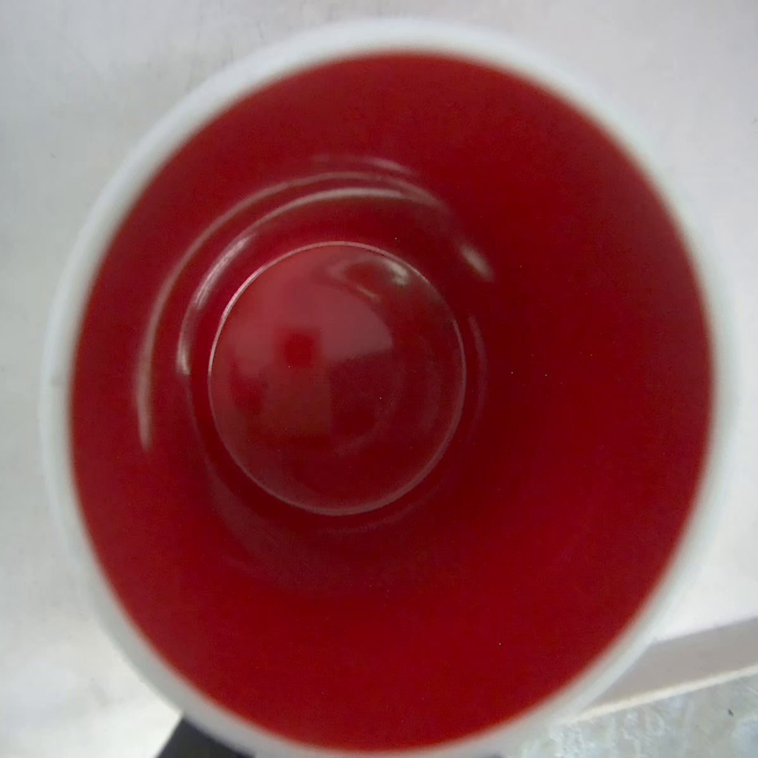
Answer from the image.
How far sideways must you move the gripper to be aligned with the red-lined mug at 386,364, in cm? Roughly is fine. right by 2 cm
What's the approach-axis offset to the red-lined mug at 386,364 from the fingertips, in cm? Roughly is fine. around 5 cm
